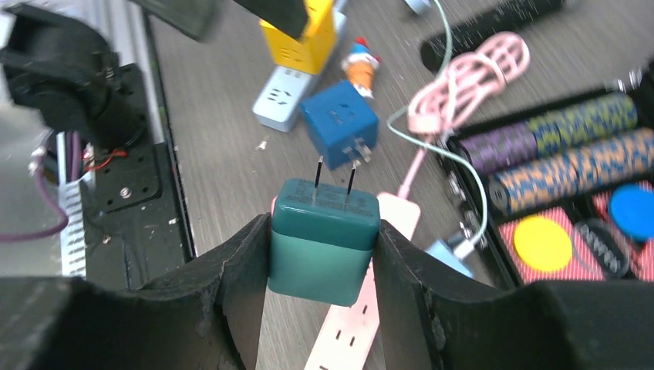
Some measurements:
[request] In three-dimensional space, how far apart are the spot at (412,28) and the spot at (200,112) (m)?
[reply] About 0.296 m apart.
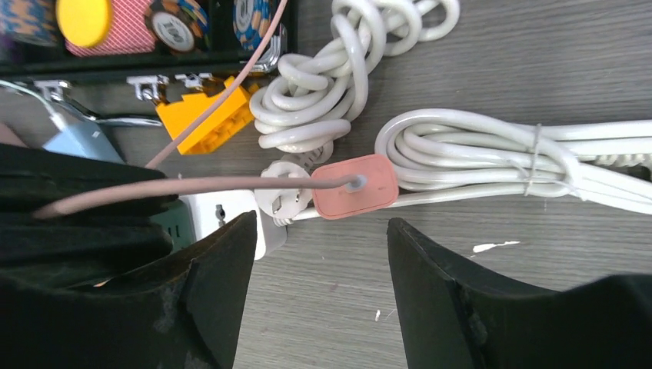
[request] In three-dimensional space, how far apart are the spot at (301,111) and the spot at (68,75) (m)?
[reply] About 0.192 m apart.
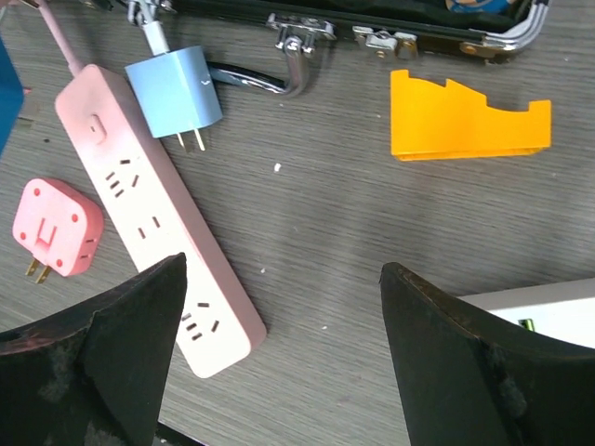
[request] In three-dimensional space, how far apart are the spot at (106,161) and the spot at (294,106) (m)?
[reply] About 0.120 m apart.
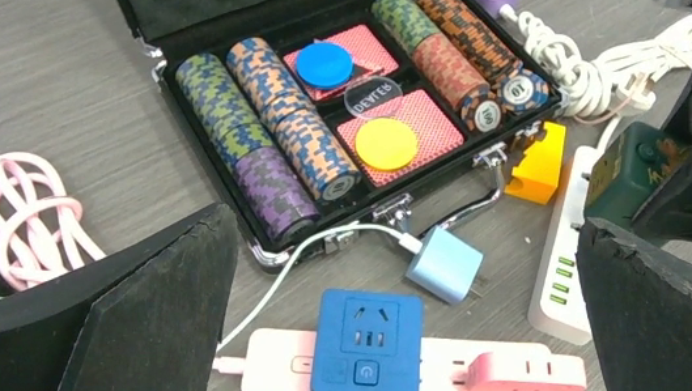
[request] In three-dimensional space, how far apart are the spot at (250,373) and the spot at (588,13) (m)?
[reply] About 0.495 m apart.
